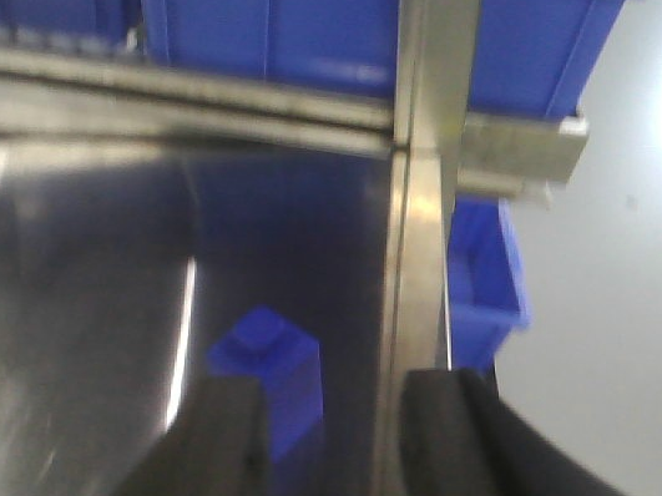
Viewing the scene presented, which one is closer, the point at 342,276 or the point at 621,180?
the point at 342,276

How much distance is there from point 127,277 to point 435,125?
0.981ft

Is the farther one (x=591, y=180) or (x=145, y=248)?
(x=591, y=180)

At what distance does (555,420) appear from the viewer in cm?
121.9

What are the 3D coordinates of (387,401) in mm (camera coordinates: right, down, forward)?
(34, 93, 375)

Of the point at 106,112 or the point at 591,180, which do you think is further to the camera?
the point at 591,180

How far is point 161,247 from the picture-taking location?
48.4cm

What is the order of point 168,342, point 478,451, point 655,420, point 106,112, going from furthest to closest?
point 655,420 > point 106,112 > point 168,342 > point 478,451

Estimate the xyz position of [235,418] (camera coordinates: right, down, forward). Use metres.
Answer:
(-0.015, 0.026, 0.095)

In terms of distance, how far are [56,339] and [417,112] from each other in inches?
13.75

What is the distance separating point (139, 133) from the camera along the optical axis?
1.980ft

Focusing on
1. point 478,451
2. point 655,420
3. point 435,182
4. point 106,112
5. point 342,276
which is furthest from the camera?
point 655,420

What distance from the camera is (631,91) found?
222.9cm

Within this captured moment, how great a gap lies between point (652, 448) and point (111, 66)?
113.4 cm

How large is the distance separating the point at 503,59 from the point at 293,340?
39.4 cm

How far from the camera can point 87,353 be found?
40.6 centimetres

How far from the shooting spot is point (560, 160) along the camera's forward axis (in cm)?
62.3

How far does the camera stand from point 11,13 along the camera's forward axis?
645mm

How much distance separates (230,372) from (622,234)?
155.6 centimetres

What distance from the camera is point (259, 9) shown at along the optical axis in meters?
0.58

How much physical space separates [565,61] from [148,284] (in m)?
0.43

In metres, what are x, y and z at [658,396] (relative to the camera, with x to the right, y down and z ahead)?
(0.656, 0.298, 1.252)

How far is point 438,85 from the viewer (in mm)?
537
